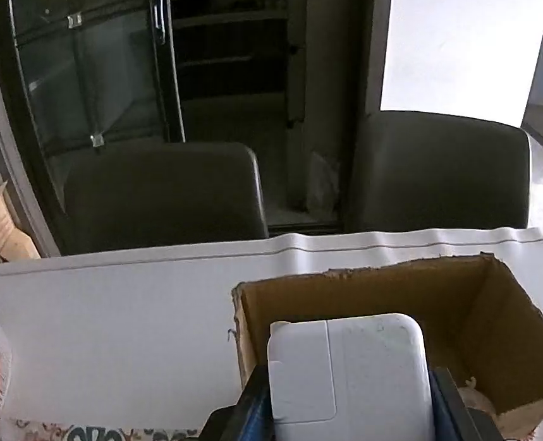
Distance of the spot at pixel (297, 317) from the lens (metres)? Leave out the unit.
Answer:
0.324
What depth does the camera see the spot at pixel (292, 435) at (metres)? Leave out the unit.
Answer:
0.089
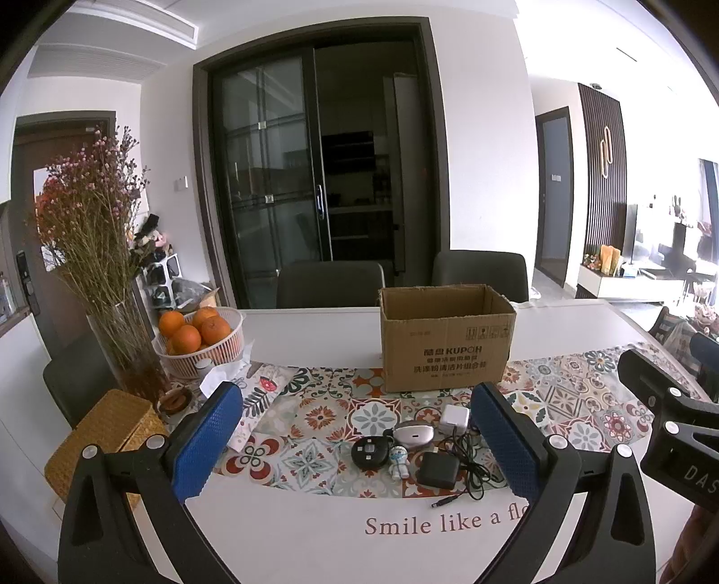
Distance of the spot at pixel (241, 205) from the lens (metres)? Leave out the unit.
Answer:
1.662
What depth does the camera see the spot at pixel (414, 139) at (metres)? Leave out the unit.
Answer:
1.478
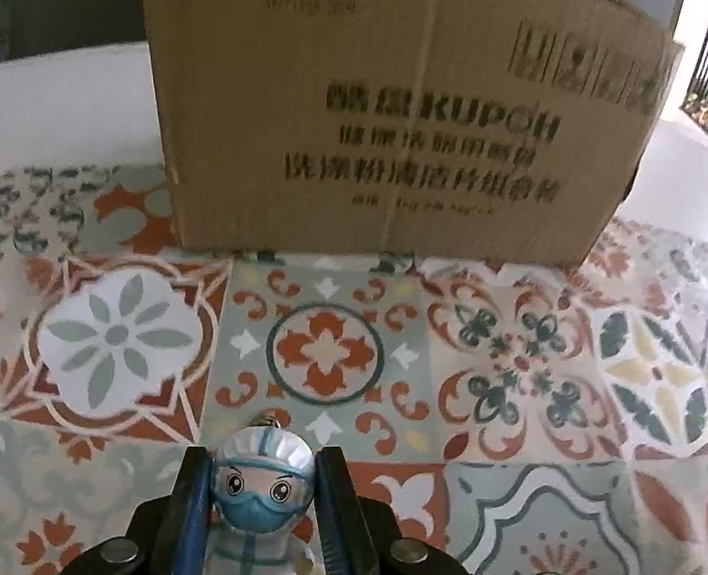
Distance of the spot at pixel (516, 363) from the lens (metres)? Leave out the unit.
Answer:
0.214
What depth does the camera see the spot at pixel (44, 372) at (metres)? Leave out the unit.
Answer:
0.172
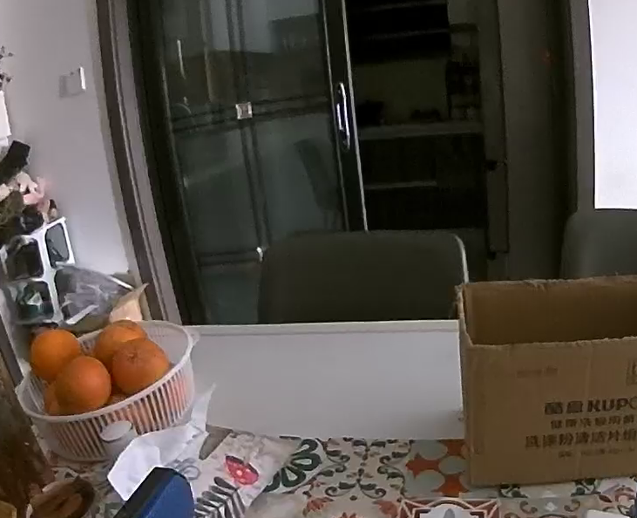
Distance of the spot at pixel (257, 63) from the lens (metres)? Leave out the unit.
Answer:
1.705
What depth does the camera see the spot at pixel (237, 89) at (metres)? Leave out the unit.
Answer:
1.753
